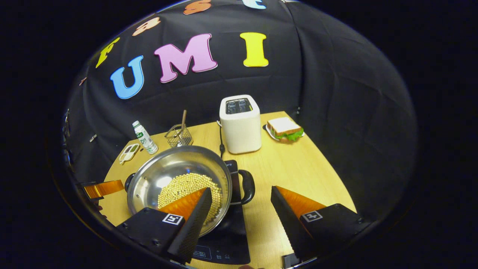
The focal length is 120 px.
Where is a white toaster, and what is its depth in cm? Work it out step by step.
Position in the image: (240, 124)
Opposite edges: (221, 126), (261, 121)
Apparent span = sqrt((261 - 221)^2 + (126 - 121)^2) = 40 px
True span ≈ 12.0 cm
Depth = focal length * true span / apparent span = 120 * 12.0 / 40 = 36.0 cm
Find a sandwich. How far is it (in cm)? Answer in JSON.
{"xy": [284, 129], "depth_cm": 42.6}
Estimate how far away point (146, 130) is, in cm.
72.7
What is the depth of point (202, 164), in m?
0.28
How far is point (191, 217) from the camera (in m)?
0.07
